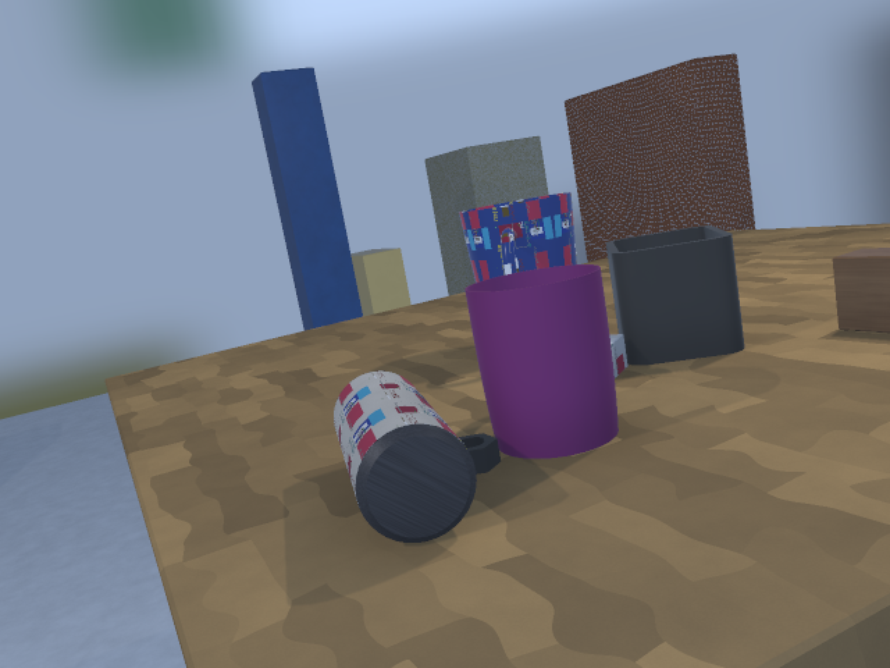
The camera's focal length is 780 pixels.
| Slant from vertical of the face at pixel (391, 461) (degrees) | 0 |
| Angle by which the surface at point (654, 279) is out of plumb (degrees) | 0 |
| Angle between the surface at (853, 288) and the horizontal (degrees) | 90 |
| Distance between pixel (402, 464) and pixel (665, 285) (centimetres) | 29.6 |
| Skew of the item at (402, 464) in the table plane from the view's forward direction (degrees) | 11 |
